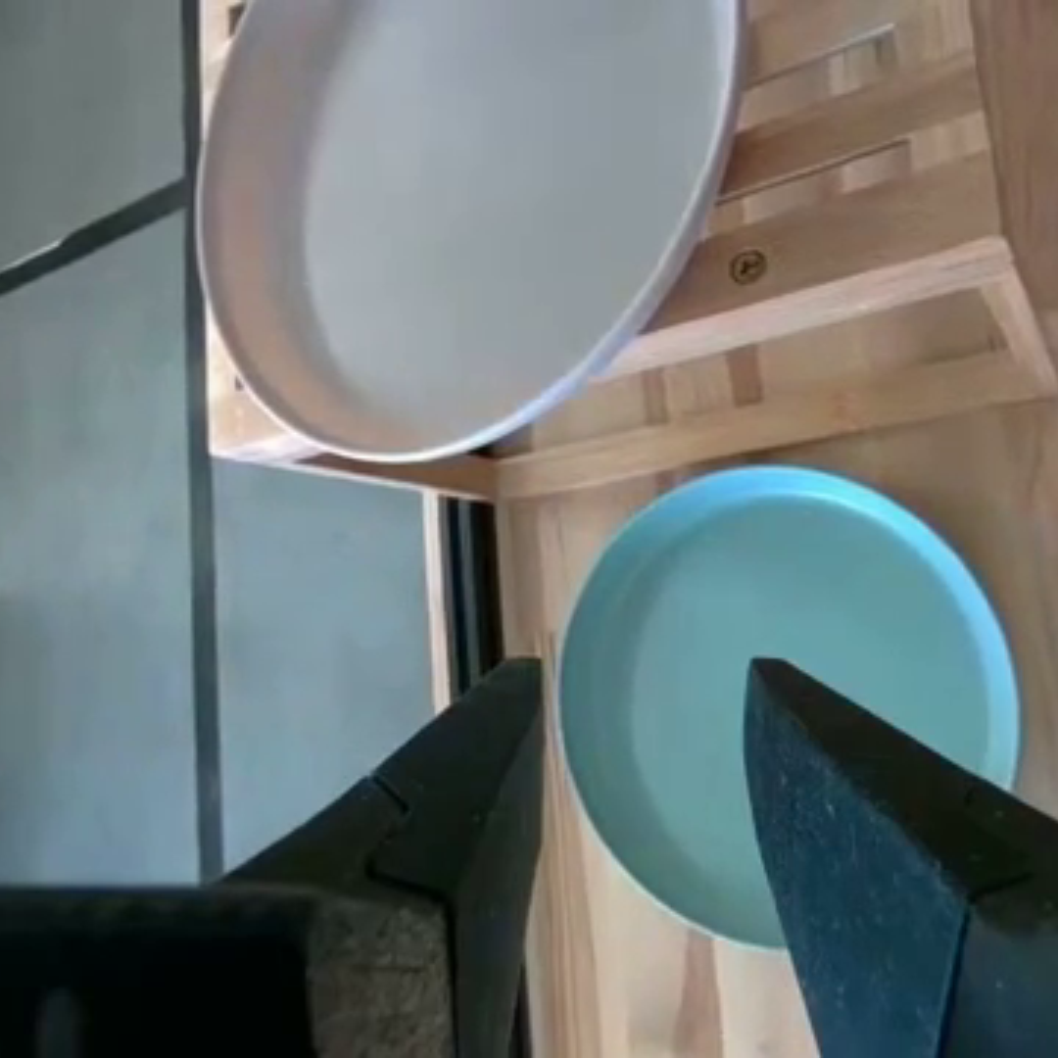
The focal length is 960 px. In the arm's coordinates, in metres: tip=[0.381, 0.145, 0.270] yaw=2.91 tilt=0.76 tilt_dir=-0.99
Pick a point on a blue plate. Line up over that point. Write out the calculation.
Blue plate: at (718, 624)
Going straight down, the gripper lands at: (1046, 682)
Gap right in the image ≈ -0.124 m
Gap up in the image ≈ 0.024 m
Image right, in the arm's axes = (cos(yaw), sin(yaw)) = (cos(2.91), sin(2.91)) = (-0.973, 0.230)
Image up, in the arm's axes = (-sin(yaw), cos(yaw)) = (-0.230, -0.973)
Move = gap right · image right + gap up · image up = -0.124 · (-0.973, 0.230) + 0.024 · (-0.230, -0.973) = (0.115, -0.052) m
New position = tip + move = (0.381, 0.145) + (0.115, -0.052) = (0.496, 0.093) m
Distance to move = √(0.115² + (-0.052)²) = 0.126 m
Lined up to begin with (within 0.02 m)? 0.126 ≥ 0.02, so no
